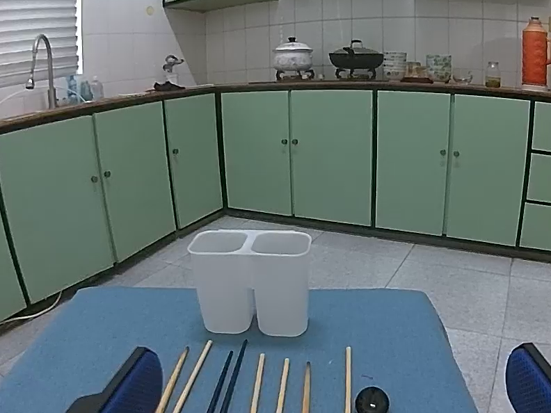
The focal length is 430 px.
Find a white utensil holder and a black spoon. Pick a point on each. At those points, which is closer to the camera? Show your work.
White utensil holder: at (247, 272), depth ≈ 51.5 cm
Black spoon: at (370, 403), depth ≈ 40.8 cm
Comparison: 40.8 < 51.5
Answer: black spoon
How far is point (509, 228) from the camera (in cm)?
189.3
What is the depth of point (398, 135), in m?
1.976
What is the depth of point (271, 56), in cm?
269.9
